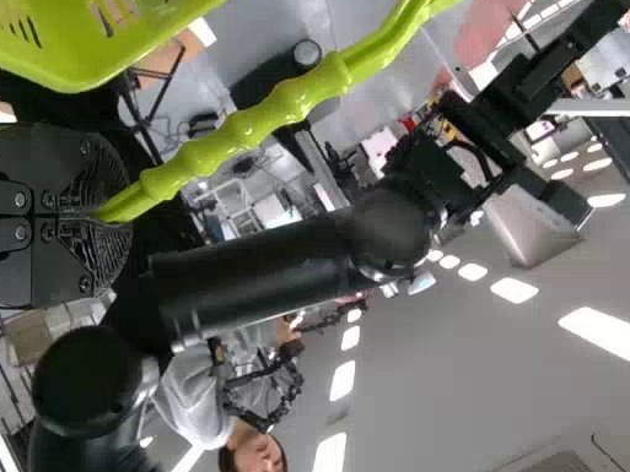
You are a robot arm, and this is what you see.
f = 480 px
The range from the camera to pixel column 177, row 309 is 0.358 m.
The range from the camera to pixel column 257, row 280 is 0.370 m.
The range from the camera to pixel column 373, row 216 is 0.392 m.
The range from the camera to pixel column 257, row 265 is 0.373 m.
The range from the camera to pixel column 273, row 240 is 0.386 m.
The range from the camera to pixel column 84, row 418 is 0.332 m.
